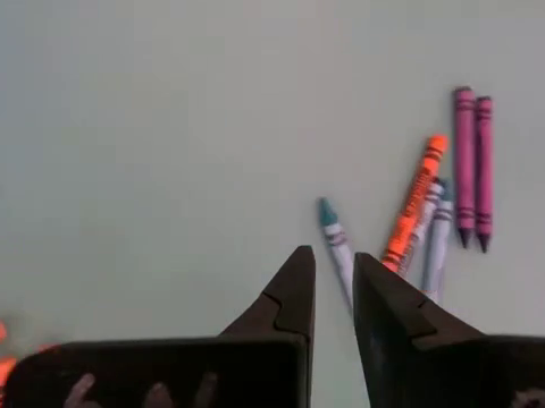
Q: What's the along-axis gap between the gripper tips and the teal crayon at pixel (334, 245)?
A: about 5 centimetres
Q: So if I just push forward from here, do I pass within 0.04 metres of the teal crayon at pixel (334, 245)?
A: yep
